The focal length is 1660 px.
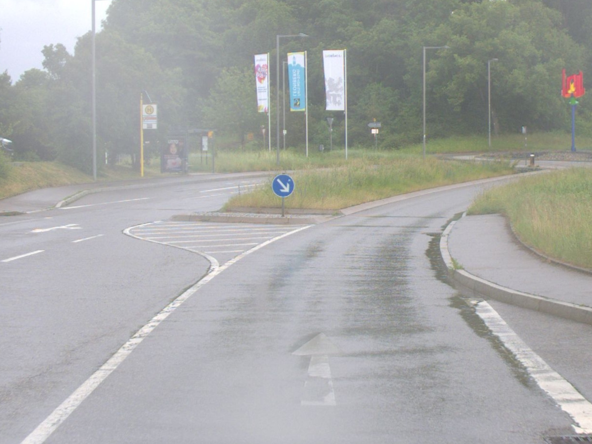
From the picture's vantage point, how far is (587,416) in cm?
1074

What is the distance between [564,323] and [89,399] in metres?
6.87

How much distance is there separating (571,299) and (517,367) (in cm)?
486

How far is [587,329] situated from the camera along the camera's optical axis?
53.2 ft

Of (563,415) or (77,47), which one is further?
(77,47)

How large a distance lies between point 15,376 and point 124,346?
2067mm

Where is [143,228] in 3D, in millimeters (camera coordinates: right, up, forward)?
(-3301, -148, 35906)

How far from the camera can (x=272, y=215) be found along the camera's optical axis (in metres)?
42.6

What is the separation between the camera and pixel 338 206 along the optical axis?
50.3 metres

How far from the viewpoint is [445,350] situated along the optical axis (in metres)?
14.2

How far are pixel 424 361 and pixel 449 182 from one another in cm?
6334

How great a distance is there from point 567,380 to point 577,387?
23.2 inches

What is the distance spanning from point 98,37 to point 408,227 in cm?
3741

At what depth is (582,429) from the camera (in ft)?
33.6

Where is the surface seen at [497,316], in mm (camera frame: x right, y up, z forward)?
(2166, -1014, 17800)

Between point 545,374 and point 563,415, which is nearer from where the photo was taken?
point 563,415

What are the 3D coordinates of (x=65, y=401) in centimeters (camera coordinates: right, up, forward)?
(-153, -119, 1107)

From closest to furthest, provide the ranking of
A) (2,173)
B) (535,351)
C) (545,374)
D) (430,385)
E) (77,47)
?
(430,385), (545,374), (535,351), (2,173), (77,47)

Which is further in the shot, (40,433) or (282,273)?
(282,273)

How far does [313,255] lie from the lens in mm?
43168

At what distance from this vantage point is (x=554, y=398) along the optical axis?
11860 millimetres

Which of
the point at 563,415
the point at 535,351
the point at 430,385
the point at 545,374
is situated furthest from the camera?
the point at 535,351

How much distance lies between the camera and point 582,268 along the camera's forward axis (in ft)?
74.0
